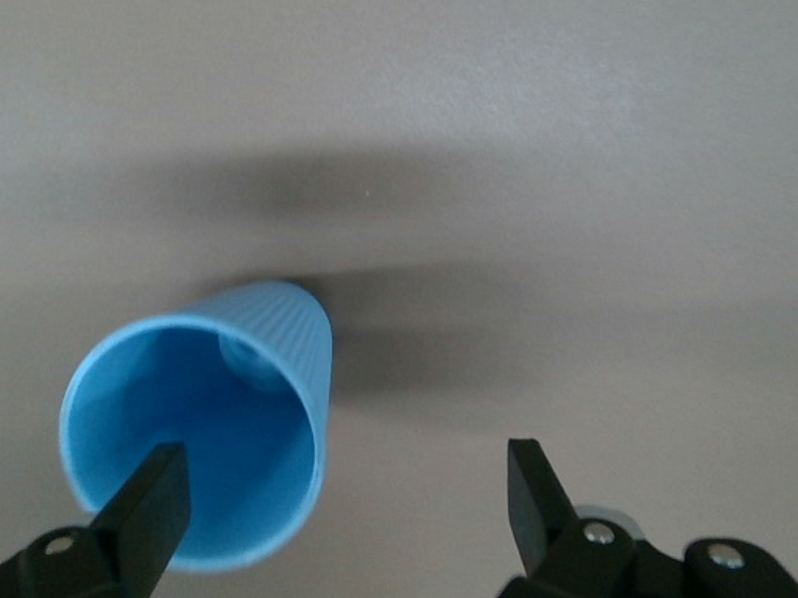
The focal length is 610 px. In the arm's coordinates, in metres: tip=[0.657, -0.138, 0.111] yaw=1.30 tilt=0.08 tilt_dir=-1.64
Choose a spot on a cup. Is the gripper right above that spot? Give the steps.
Cup: pixel (225, 376)
Going straight down, the gripper lands at: (381, 330)
Offset right in the image ≈ -0.075 m
Offset up in the image ≈ -0.022 m
Image right, in the arm's axes = (cos(yaw), sin(yaw)) = (cos(1.30), sin(1.30)) = (0.267, 0.964)
Image up, in the arm's axes = (-sin(yaw), cos(yaw)) = (-0.964, 0.267)
Move = offset right * image right + offset up * image up = -0.075 * (0.267, 0.964) + (-0.022) * (-0.964, 0.267) = (0.001, -0.078) m
Goal = tip + move = (0.657, -0.138) + (0.001, -0.078) = (0.658, -0.216) m
Length of the move = sqrt(0.001^2 + (-0.078)^2) = 0.078 m
Lined up (within 0.02 m)? 0.078 >= 0.02, so no
